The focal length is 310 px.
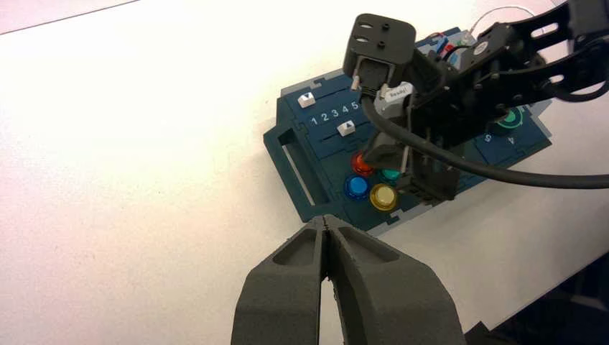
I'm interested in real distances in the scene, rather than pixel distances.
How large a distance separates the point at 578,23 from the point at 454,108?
8.4 centimetres

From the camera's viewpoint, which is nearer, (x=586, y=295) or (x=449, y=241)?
(x=449, y=241)

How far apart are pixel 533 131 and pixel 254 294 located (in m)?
0.48

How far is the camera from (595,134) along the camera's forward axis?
52.8 cm

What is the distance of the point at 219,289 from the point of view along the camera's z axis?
0.40 m

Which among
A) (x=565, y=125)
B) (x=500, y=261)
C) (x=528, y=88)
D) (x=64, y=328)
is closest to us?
(x=528, y=88)

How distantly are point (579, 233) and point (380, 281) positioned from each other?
0.56m

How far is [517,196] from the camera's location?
1.557 ft

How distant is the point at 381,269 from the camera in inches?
3.35

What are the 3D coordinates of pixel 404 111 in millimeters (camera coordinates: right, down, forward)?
(98, -60, 301)

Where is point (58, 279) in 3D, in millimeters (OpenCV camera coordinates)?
(-305, 132, 383)

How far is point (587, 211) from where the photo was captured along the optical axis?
18.77 inches

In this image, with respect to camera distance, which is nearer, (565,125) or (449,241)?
(449,241)

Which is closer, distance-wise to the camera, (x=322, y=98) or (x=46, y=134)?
(x=322, y=98)

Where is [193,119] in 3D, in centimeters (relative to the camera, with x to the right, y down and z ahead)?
(-16.7, -8.3, 47.3)

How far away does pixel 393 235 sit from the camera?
43.8 centimetres

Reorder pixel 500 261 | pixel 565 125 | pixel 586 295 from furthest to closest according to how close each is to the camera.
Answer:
pixel 586 295, pixel 565 125, pixel 500 261

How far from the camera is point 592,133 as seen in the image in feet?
1.73

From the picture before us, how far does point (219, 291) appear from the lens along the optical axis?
1.296 feet

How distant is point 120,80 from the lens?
48.6 centimetres

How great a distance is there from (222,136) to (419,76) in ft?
1.02

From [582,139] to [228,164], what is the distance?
1.925ft

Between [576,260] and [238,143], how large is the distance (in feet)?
1.72
